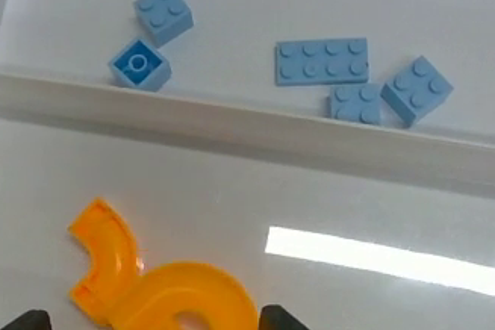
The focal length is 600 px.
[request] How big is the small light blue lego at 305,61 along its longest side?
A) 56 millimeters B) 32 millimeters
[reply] B
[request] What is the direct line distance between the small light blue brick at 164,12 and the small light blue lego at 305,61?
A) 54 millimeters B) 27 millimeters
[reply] A
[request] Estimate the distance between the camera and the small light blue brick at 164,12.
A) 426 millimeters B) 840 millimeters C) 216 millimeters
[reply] C
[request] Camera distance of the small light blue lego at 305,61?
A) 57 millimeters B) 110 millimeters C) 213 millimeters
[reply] C
